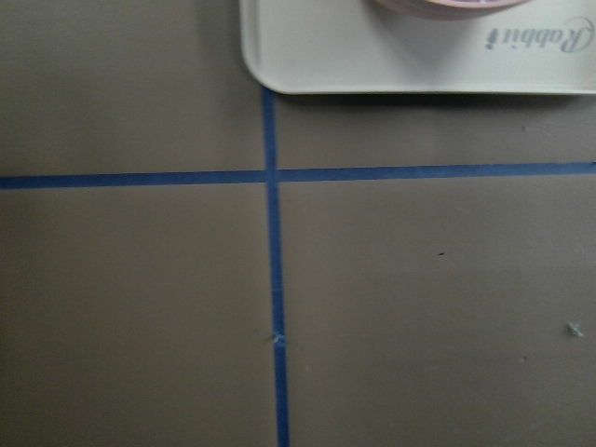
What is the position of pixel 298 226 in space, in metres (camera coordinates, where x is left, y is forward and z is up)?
(0.000, 0.353, -0.001)

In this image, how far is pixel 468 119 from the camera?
35.0cm

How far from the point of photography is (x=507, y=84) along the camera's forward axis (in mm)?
344

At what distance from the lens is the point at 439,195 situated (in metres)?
0.354

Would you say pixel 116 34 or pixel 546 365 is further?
pixel 546 365

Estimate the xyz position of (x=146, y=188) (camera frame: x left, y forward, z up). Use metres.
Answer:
(0.121, 0.347, 0.030)

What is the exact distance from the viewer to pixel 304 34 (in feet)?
1.106

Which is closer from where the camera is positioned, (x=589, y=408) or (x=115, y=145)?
(x=115, y=145)

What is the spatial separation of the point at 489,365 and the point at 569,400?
7.9cm

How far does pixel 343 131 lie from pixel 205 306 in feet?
0.595

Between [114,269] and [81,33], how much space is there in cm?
18.7

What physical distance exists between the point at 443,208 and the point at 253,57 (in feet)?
0.635

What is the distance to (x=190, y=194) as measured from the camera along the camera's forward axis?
348 mm

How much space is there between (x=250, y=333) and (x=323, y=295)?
0.225 feet

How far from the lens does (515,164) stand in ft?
1.161

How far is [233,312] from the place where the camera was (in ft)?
1.171

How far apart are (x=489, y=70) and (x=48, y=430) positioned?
466mm

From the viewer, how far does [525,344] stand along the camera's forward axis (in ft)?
1.202

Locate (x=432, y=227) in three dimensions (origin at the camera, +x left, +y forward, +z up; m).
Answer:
(-0.110, 0.356, -0.001)

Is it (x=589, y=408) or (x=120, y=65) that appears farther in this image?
(x=589, y=408)

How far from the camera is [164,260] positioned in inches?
13.86
